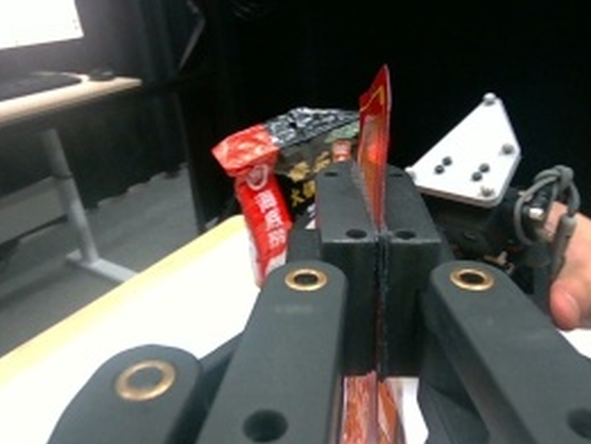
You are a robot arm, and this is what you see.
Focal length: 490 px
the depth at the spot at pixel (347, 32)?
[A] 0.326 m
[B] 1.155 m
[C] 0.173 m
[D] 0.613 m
B

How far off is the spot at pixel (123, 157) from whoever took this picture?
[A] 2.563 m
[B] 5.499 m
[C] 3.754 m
A

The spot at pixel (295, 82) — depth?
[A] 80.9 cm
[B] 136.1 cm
B

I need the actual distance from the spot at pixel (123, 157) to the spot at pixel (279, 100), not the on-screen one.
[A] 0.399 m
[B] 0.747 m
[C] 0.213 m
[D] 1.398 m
D

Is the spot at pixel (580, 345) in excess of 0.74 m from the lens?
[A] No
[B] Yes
A

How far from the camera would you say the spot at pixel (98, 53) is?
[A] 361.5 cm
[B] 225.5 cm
B

